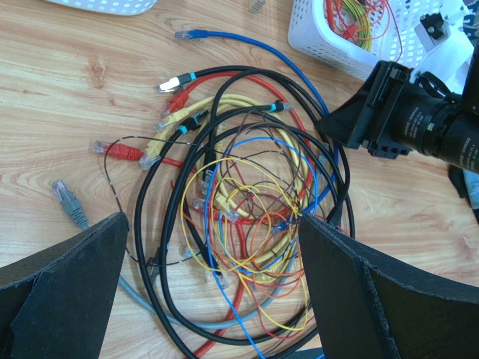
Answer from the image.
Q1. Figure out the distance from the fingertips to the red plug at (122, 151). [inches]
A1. The fingertips are 7.2 in from the red plug at (122, 151).

